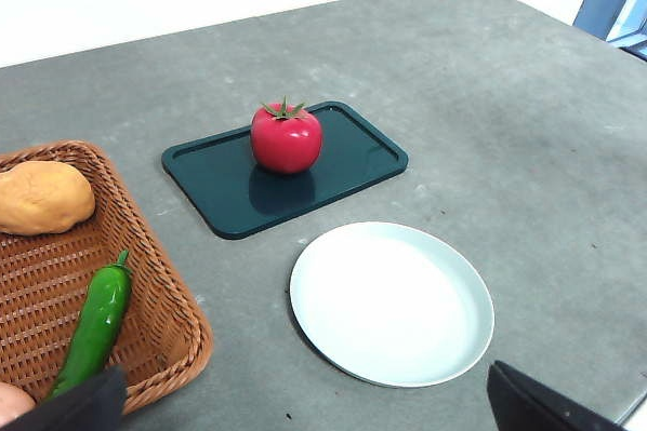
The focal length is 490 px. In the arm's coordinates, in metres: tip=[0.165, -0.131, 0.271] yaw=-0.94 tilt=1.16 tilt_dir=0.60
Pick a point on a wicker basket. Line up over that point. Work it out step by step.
Wicker basket: at (161, 313)
Spot straight below the gripper: below the image
Gap right in the image: about -0.105 m
Gap up in the image: about 0.180 m
Image right, in the arm's axes = (cos(yaw), sin(yaw)) = (cos(-0.94), sin(-0.94)) = (0.590, -0.808)
Image up, in the arm's axes = (-sin(yaw), cos(yaw)) = (0.808, 0.590)
Move = gap right * image right + gap up * image up = -0.105 * (0.590, -0.808) + 0.180 * (0.808, 0.590) = (0.083, 0.191) m
Goal = tip + move = (0.165, -0.131) + (0.083, 0.191) = (0.248, 0.060) m
Length of the move = sqrt(0.083^2 + 0.191^2) = 0.208 m
Lined up already (within 0.02 m)? 0.208 >= 0.02, so no
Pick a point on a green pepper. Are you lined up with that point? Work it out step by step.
Green pepper: at (96, 325)
Spot straight below the gripper: below the image
Gap right in the image: about -0.150 m
Gap up in the image: about 0.166 m
Image right, in the arm's axes = (cos(yaw), sin(yaw)) = (cos(-0.94), sin(-0.94)) = (0.590, -0.808)
Image up, in the arm's axes = (-sin(yaw), cos(yaw)) = (0.808, 0.590)
Move = gap right * image right + gap up * image up = -0.150 * (0.590, -0.808) + 0.166 * (0.808, 0.590) = (0.046, 0.219) m
Goal = tip + move = (0.165, -0.131) + (0.046, 0.219) = (0.211, 0.088) m
Length of the move = sqrt(0.046^2 + 0.219^2) = 0.224 m
Lined up (within 0.02 m)? 0.224 >= 0.02, so no
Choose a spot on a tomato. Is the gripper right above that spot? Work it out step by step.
Tomato: at (287, 139)
Spot straight below the gripper: below the image
Gap right in the image: about -0.014 m
Gap up in the image: about 0.396 m
Image right, in the arm's axes = (cos(yaw), sin(yaw)) = (cos(-0.94), sin(-0.94)) = (0.590, -0.808)
Image up, in the arm's axes = (-sin(yaw), cos(yaw)) = (0.808, 0.590)
Move = gap right * image right + gap up * image up = -0.014 * (0.590, -0.808) + 0.396 * (0.808, 0.590) = (0.312, 0.245) m
Goal = tip + move = (0.165, -0.131) + (0.312, 0.245) = (0.477, 0.114) m
Length of the move = sqrt(0.312^2 + 0.245^2) = 0.397 m
Lined up (within 0.02 m)? 0.397 >= 0.02, so no
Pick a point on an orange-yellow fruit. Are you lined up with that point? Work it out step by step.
Orange-yellow fruit: at (36, 197)
Spot straight below the gripper: below the image
Gap right in the image: about -0.223 m
Gap up in the image: about 0.271 m
Image right, in the arm's axes = (cos(yaw), sin(yaw)) = (cos(-0.94), sin(-0.94)) = (0.590, -0.808)
Image up, in the arm's axes = (-sin(yaw), cos(yaw)) = (0.808, 0.590)
Move = gap right * image right + gap up * image up = -0.223 * (0.590, -0.808) + 0.271 * (0.808, 0.590) = (0.087, 0.340) m
Goal = tip + move = (0.165, -0.131) + (0.087, 0.340) = (0.252, 0.209) m
Length of the move = sqrt(0.087^2 + 0.340^2) = 0.351 m
Lined up (within 0.02 m)? 0.351 >= 0.02, so no
